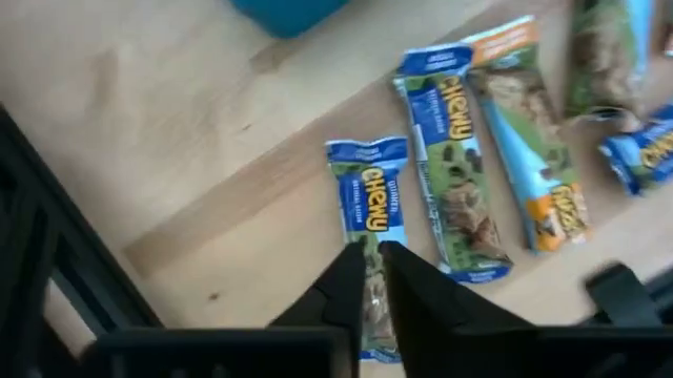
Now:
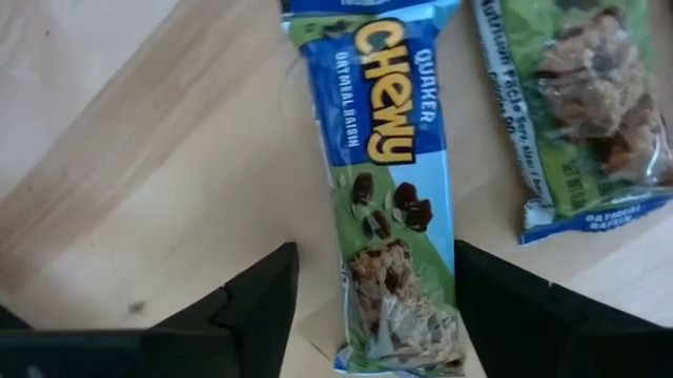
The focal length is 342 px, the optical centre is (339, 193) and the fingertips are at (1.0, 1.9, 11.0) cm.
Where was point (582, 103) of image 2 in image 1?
[461, 216]
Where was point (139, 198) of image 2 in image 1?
[234, 234]
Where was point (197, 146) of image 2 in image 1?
[274, 208]
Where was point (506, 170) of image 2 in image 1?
[431, 243]
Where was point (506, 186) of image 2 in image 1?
[432, 251]
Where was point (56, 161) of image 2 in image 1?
[195, 207]
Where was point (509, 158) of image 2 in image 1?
[432, 237]
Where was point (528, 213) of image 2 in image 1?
[441, 267]
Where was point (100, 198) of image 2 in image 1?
[207, 232]
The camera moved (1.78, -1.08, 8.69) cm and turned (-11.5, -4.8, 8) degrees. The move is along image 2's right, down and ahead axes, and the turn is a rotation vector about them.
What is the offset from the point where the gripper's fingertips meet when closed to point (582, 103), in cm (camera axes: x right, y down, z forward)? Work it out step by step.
Match in image 1: (461, 216)
Lens distortion: small
Corrected for the turn = (461, 216) rotated by (11.5, 4.8, -8) degrees = (493, 127)
Disparity in x = 493 − 582 = -89 px
Pixels from centre = 493 − 339 = 154 px
Depth = (focal length × move right − pixels from centre × move ahead) / disparity = (342 × 1.78 − 154 × 8.69) / (-89) = (608.76 − 1338.26) / (-89) = -729.5 / (-89) = 8.2 cm
Right of the camera = (x − centre x) × depth / focal length = (582 − 339) × 8.2 / 342 = 5.8 cm
Down from the camera = (y − centre y) × depth / focal length = (103 − 193) × 8.2 / 342 = -2.2 cm
From the fingertips = (right, down, depth) − fingertips = (5.8, -2.2, 8.2) − (1.0, 1.9, 11.0) = (4.8, -4.1, -2.8) cm
Between the fingers? no
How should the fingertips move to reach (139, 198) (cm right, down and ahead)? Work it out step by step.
Match in image 1: (234, 234)
Lens distortion: small
Corrected for the turn = (234, 234) rotated by (11.5, 4.8, -8) degrees = (267, 177)
Disparity in x = 267 − 139 = 128 px
Pixels from centre = 267 − 339 = -72 px
Depth = (focal length × move right − pixels from centre × move ahead) / disparity = (342 × 1.78 − (-72) × 8.69) / 128 = (608.76 − (-625.68)) / 128 = 1234.44 / 128 = 9.6 cm
Right of the camera = (x − centre x) × depth / focal length = (139 − 339) × 9.6 / 342 = -5.6 cm
Down from the camera = (y − centre y) × depth / focal length = (198 − 193) × 9.6 / 342 = 0.1 cm
From the fingertips = (right, down, depth) − fingertips = (-5.6, 0.1, 9.6) − (1.0, 1.9, 11.0) = (-6.6, -1.8, -1.4) cm
Between the fingers? no
